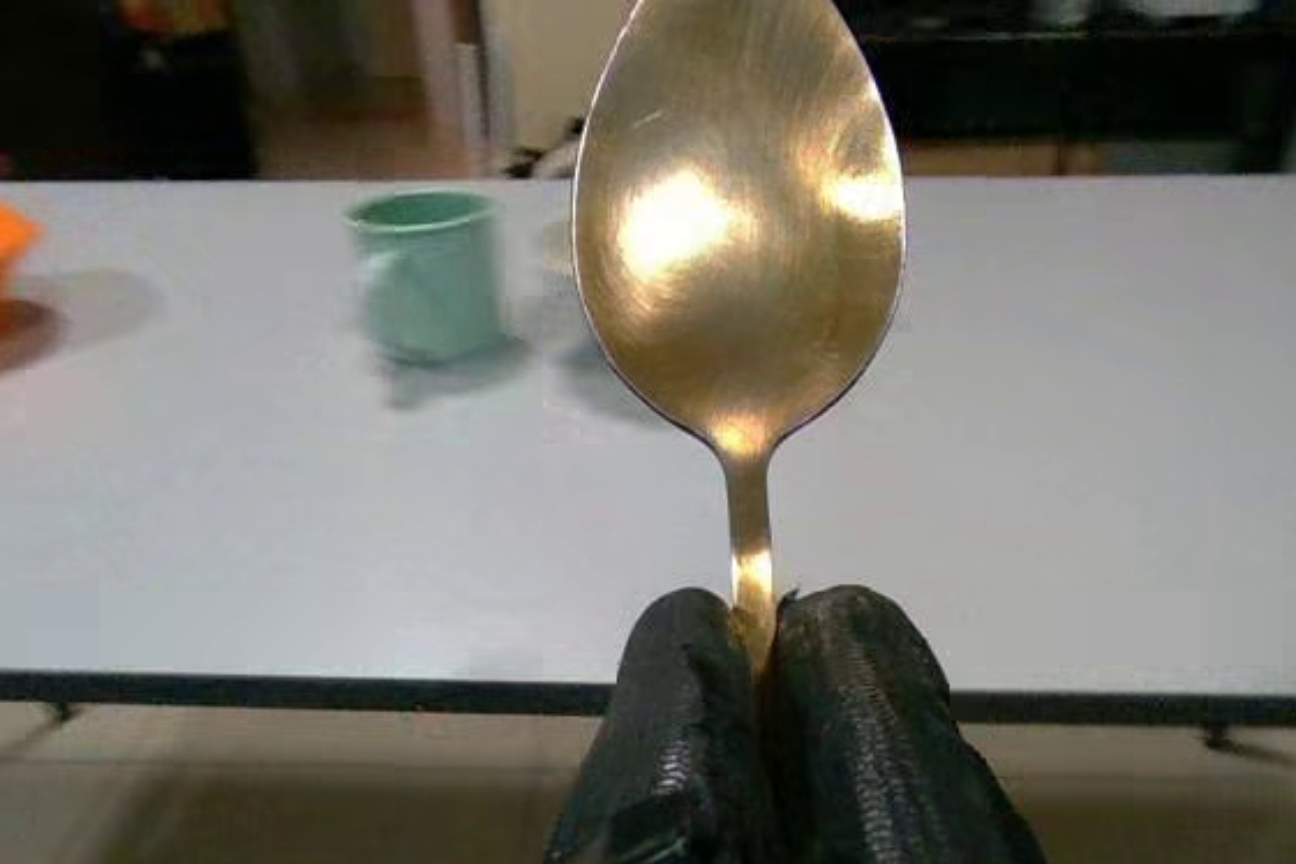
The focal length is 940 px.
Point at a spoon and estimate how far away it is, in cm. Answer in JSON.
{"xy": [740, 206], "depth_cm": 11.9}
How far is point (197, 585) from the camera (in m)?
0.344
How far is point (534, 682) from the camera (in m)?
0.296
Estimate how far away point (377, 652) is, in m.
0.310
